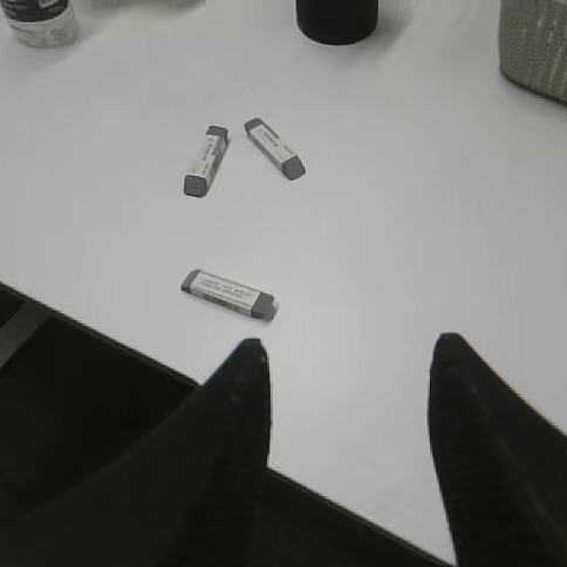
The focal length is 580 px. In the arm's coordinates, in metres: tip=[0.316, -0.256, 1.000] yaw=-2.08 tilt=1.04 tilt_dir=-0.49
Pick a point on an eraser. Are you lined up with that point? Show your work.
Eraser: at (260, 132)
Going straight down, the gripper lands at: (359, 553)
Gap right in the image ≈ -0.069 m
Gap up in the image ≈ 0.286 m
Image right, in the arm's axes = (cos(yaw), sin(yaw)) = (cos(-2.08), sin(-2.08)) = (-0.487, -0.873)
Image up, in the arm's axes = (-sin(yaw), cos(yaw)) = (0.873, -0.487)
Move = gap right × image right + gap up × image up = -0.069 × (-0.487, -0.873) + 0.286 × (0.873, -0.487) = (0.283, -0.079) m
Target = tip + move = (0.316, -0.256) + (0.283, -0.079) = (0.599, -0.335) m
Length of the move = √(0.283² + (-0.079)²) = 0.294 m
Lined up (within 0.02 m)? 0.294 ≥ 0.02, so no
